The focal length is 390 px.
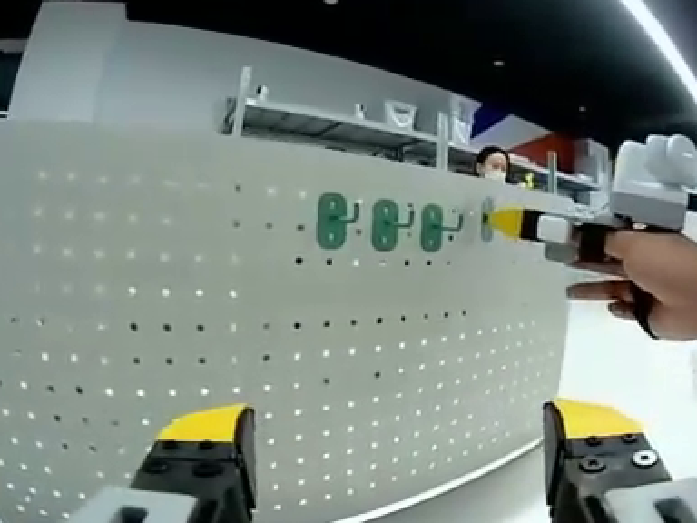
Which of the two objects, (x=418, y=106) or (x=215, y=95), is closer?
(x=215, y=95)

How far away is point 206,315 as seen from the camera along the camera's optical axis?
27.0 centimetres

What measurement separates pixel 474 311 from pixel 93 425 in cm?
37.8

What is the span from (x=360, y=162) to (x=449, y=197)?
0.102m

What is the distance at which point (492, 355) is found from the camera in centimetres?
41.3

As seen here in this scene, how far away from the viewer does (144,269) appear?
247mm

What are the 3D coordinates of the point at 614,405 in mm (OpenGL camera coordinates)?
(489, -289, -563)

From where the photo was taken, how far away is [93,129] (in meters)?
0.218

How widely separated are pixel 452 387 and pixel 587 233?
0.716 ft

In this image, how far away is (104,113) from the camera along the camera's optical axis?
2.168 m

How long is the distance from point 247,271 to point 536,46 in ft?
11.019

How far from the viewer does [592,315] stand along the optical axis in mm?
1394

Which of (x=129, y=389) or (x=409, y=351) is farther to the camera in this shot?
(x=409, y=351)

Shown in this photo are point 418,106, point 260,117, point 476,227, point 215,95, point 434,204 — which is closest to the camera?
point 434,204

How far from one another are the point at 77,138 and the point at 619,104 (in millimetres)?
4779

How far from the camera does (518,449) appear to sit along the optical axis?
46.4 cm

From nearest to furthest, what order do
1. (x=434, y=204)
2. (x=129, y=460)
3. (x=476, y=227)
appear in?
(x=129, y=460)
(x=434, y=204)
(x=476, y=227)

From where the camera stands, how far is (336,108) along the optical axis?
9.752 feet

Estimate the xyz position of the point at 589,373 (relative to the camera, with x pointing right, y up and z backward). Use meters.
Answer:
(0.557, -0.280, -0.754)

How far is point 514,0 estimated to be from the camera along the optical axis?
2075 millimetres

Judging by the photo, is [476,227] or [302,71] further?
[302,71]

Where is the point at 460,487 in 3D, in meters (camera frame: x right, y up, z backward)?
(0.128, -0.284, -0.404)

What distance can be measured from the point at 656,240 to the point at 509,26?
118.22 inches
